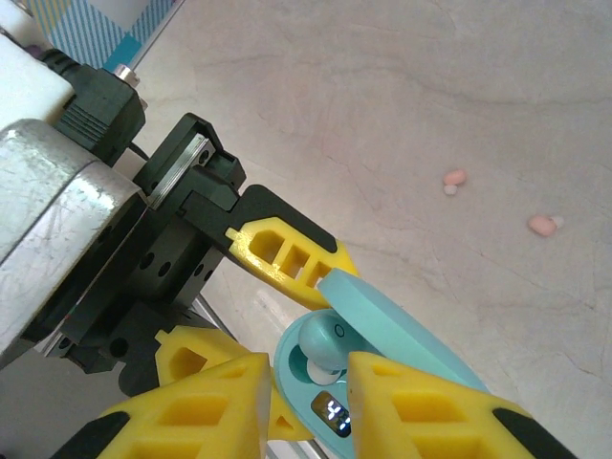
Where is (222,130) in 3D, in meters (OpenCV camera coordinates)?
(-0.103, -0.131, 0.489)

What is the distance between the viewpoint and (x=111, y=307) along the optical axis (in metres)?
0.122

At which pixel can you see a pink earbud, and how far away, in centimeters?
(454, 179), 36.7 centimeters

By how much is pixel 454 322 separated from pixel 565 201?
0.491 ft

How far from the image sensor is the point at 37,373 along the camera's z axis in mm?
498

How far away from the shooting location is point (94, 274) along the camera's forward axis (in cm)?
11.9

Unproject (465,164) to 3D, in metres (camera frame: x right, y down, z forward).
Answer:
(0.164, -0.066, 0.375)

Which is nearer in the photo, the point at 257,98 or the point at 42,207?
the point at 42,207

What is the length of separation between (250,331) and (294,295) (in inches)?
12.60

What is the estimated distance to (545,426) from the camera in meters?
0.321

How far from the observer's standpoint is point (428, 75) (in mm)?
401

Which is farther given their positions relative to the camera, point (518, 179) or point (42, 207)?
point (518, 179)

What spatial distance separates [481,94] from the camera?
378mm

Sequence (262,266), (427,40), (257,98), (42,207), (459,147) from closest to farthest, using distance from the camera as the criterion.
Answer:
(42,207), (262,266), (459,147), (427,40), (257,98)

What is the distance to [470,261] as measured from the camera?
1.183 feet

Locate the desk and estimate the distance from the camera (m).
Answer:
(382,116), 0.413 m

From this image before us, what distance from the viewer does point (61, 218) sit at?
0.066 meters

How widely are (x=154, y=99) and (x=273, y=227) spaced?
1.626 ft

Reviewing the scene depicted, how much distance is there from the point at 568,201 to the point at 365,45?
269 mm
